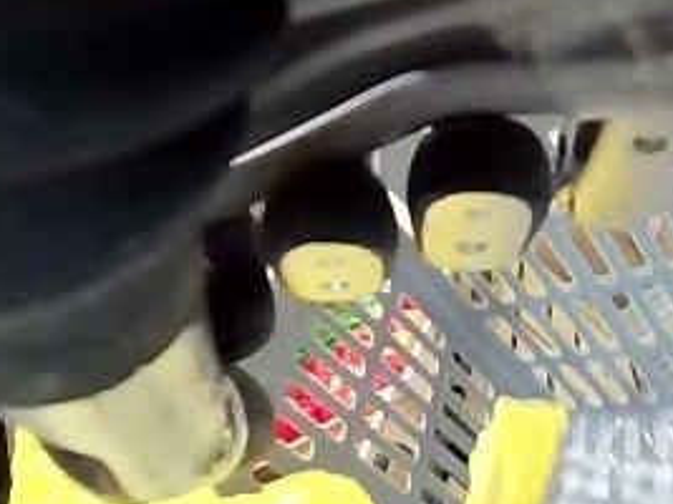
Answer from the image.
Please tell me whether pixel <321, 235> or pixel <182, 225> is farther from the camera.
Answer: pixel <321, 235>
I wonder if pixel <424, 99> is further away from the camera than pixel <51, 291>. (yes/no)
Answer: Yes.
In this photo, does pixel <265, 109> lie less than 3 cm from the point the shot was taken from? (yes/no)
Answer: No.
Need depth of pixel <167, 132> from the camera. In centimeters, please. Leave out the unit.
Answer: 6.2
What's the camera depth reading for pixel <114, 165>? In centimeters, please. Leave out the unit.
Answer: 6.2
